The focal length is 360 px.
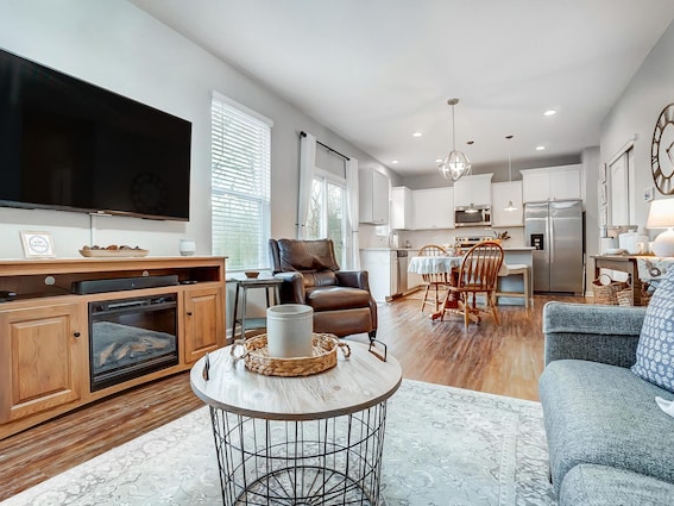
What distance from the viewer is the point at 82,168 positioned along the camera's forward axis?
2152 mm

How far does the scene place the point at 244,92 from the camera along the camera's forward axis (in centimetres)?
364

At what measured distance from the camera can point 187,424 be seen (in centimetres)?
174

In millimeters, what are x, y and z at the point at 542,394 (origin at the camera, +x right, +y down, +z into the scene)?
(721, 498, 1287)

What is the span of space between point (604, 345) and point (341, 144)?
4881mm

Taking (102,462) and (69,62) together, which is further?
(69,62)

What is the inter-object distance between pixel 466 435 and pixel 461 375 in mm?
866

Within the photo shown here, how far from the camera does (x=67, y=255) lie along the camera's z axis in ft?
7.11

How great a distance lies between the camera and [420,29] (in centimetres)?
295

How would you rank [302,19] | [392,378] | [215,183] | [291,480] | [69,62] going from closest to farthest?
[392,378] < [291,480] < [69,62] < [302,19] < [215,183]

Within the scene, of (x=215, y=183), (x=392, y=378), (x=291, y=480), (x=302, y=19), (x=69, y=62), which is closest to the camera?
(x=392, y=378)

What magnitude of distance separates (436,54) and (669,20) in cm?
179

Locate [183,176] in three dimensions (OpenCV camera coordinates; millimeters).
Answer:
(-1256, -623, 2846)

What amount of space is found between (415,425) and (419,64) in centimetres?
323

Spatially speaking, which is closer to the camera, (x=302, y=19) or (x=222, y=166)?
(x=302, y=19)

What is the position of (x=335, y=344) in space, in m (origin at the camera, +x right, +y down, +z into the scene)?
(-0.01, 0.33, 1.28)

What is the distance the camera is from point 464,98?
170 inches

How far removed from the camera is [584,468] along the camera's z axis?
2.46 ft

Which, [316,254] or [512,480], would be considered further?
[316,254]

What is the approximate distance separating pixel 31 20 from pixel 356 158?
4641mm

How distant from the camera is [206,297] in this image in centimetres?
263

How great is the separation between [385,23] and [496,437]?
9.67 ft

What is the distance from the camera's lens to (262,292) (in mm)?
3878
